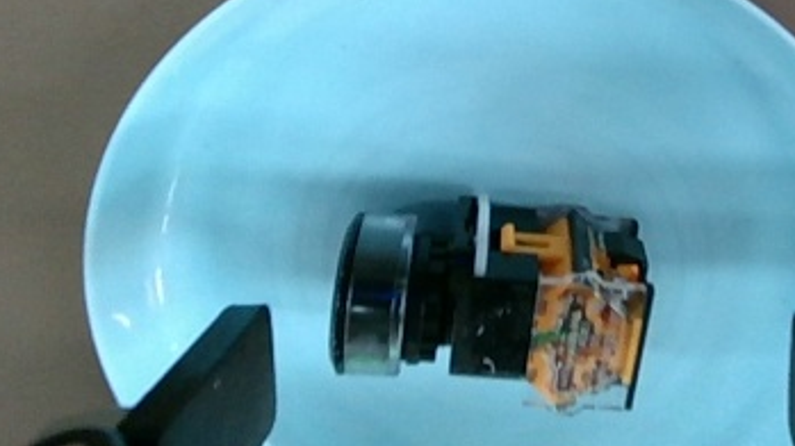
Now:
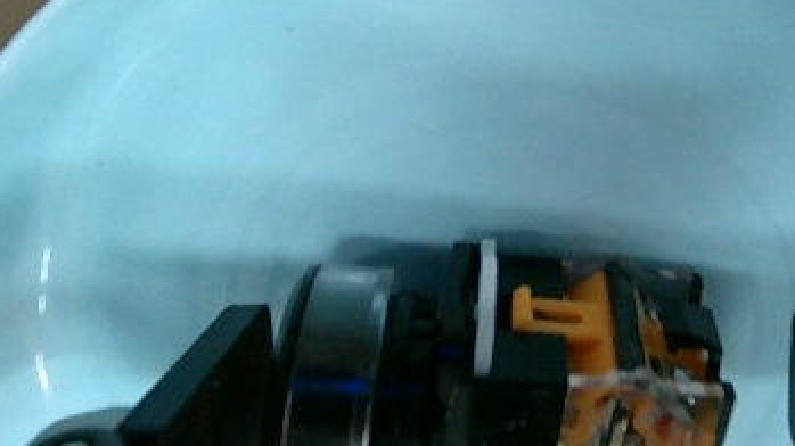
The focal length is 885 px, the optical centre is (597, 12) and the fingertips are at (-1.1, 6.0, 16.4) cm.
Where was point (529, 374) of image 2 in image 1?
[512, 275]
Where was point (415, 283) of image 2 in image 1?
[432, 225]
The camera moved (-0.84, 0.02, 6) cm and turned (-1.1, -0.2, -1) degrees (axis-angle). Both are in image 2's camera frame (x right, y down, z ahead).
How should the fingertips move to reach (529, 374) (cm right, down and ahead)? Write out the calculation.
Same point in image 1: (512, 275)
Lens distortion: small
Corrected for the turn = (512, 275) rotated by (1.1, 0.2, 1) degrees = (511, 255)
Parallax in y = 255 - 374 = -119 px
Pixels from centre = 255 - 12 = 243 px
Depth = (focal length * move down - pixels from centre * move ahead) / parallax = (885 * 0.02 - 243 * 6) / (-119) = (17.7 - 1458) / (-119) = -1440.3 / (-119) = 12.1 cm
Right of the camera = (x - centre x) * depth / focal length = (529 - 597) * 12.1 / 885 = -0.9 cm
Down from the camera = (y - centre y) * depth / focal length = (374 - 12) * 12.1 / 885 = 4.9 cm
Offset = (right, down, depth) - fingertips = (-0.9, 4.9, 12.1) - (-1.1, 6.0, 16.4) = (0.2, -1.1, -4.3) cm
Between the fingers? maybe
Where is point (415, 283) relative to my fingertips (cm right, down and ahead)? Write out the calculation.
Same point in image 1: (432, 225)
Lens distortion: small
Corrected for the turn = (432, 225) rotated by (1.1, 0.2, 1) degrees = (432, 204)
Parallax in y = 204 - 283 = -79 px
Pixels from centre = 204 - 12 = 192 px
Depth = (focal length * move down - pixels from centre * move ahead) / parallax = (885 * 0.02 - 192 * 6) / (-79) = (17.7 - 1152) / (-79) = -1134.3 / (-79) = 14.4 cm
Right of the camera = (x - centre x) * depth / focal length = (415 - 597) * 14.4 / 885 = -3.0 cm
Down from the camera = (y - centre y) * depth / focal length = (283 - 12) * 14.4 / 885 = 4.4 cm
Offset = (right, down, depth) - fingertips = (-3.0, 4.4, 14.4) - (-1.1, 6.0, 16.4) = (-1.9, -1.6, -2.0) cm
Between the fingers? no
